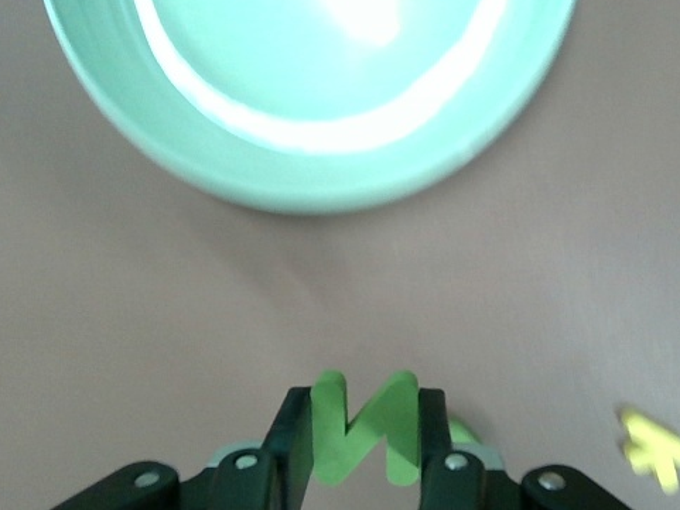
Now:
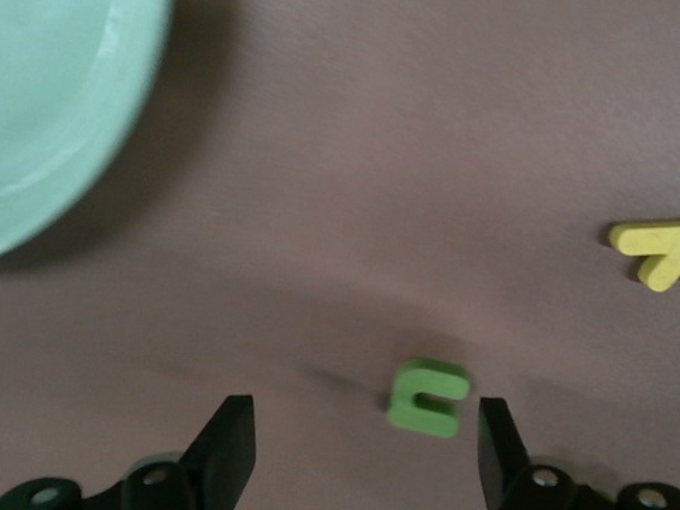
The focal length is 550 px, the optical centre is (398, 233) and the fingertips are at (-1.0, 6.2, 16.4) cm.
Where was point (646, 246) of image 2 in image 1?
[643, 433]
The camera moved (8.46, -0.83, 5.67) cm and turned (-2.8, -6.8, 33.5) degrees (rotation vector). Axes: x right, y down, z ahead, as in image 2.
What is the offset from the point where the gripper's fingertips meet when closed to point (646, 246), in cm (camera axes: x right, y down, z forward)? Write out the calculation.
In image 1: (643, 433)
Lens distortion: small
Without the rotation = (643, 433) rotated by (2.8, 6.8, -33.5) degrees = (788, 221)
Disparity in x = 788 - 646 = 142 px
Pixels from centre = 788 - 398 = 390 px
Depth = (focal length * move right - pixels from centre * move ahead) / disparity = (550 * 8.46 - 390 * 5.67) / 142 = (4653 - 2211.3) / 142 = 2441.7 / 142 = 17.2 cm
Right of the camera = (x - centre x) * depth / focal length = (646 - 398) * 17.2 / 550 = 7.8 cm
Down from the camera = (y - centre y) * depth / focal length = (246 - 233) * 17.2 / 550 = 0.4 cm
Offset = (right, down, depth) - fingertips = (7.8, 0.4, 17.2) - (-1.0, 6.2, 16.4) = (8.8, -5.8, 0.8) cm
Between the fingers? no
